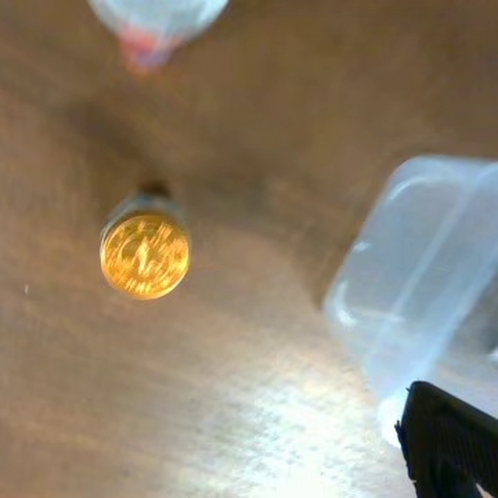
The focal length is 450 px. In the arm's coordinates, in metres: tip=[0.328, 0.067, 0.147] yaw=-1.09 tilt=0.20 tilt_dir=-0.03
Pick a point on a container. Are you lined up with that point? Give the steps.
Container: pixel (494, 241)
Going straight down, the gripper lands at: (164, 257)
Error right in the image: about 0.204 m
Error up in the image: about -0.011 m, after correcting for the viewing angle (in raw pixels, the point is above the landing spot)
Image right, in the arm's axes = (cos(yaw), sin(yaw)) = (cos(-1.09), sin(-1.09)) = (0.462, -0.887)
Image up, in the arm's axes = (-sin(yaw), cos(yaw)) = (0.887, 0.462)
Move = error right * image right + error up * image up = 0.204 * (0.462, -0.887) + (-0.011) * (0.887, 0.462) = (0.084, -0.186) m
New position = tip + move = (0.328, 0.067) + (0.084, -0.186) = (0.412, -0.119) m
Length of the move = sqrt(0.084^2 + (-0.186)^2) = 0.204 m
Lined up (within 0.02 m)? 0.204 >= 0.02, so no
